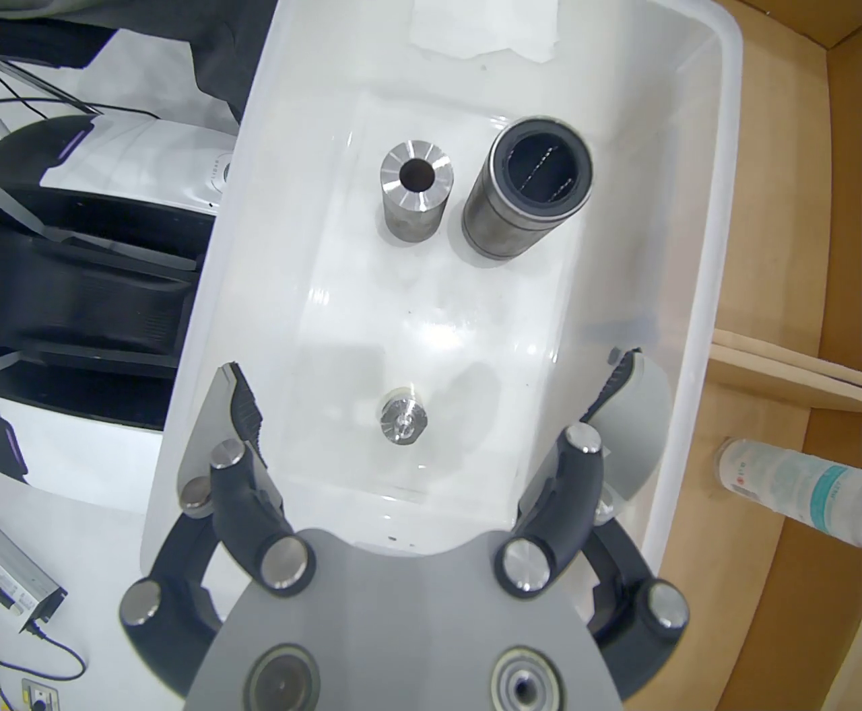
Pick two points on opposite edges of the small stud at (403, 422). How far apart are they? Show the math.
Real span: about 2.9 cm
Edge pixels: (389, 393), (414, 442)
Span in the image = sqrt((414 - 389)^2 + (442 - 393)^2) = 55 px
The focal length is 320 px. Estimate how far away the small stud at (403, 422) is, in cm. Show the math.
Depth = focal length * real span / span in the image = 320 * 2.9 / 55 = 16.9 cm
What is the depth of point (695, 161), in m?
0.134
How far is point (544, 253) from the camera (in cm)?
21.9
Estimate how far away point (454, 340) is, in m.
0.217
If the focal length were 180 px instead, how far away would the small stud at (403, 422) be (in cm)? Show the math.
Depth = focal length * real span / span in the image = 180 * 2.9 / 55 = 9.5 cm
